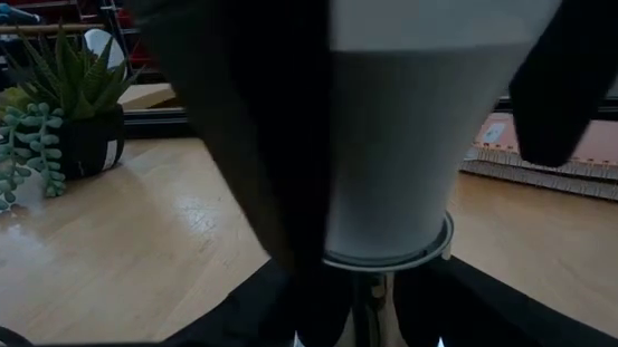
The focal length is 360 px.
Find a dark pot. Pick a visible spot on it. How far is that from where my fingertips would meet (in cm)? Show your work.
Where the fingertips would meet: at (366, 267), depth ≈ 11.0 cm
Dark pot: at (92, 135), depth ≈ 32.1 cm
Ahead = object depth - fingertip depth = 32.1 - 11.0 = 21.1 cm
Right of the fingertips ≈ -22.5 cm
Down from the fingertips ≈ -8.1 cm
Total distance = √(ahead² + right² + down²) = √(21.1² + (-22.5)² + (-8.1)²) = 31.9 cm
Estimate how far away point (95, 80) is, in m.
0.310
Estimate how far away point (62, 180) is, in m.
0.303
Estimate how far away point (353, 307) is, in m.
0.082
